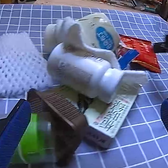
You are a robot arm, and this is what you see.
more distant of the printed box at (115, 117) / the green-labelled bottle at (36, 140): printed box
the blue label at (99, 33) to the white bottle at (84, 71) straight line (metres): 0.095
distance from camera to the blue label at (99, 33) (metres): 0.248
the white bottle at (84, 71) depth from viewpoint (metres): 0.181
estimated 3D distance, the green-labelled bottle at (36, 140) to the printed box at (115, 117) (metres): 0.094
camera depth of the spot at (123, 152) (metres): 0.194
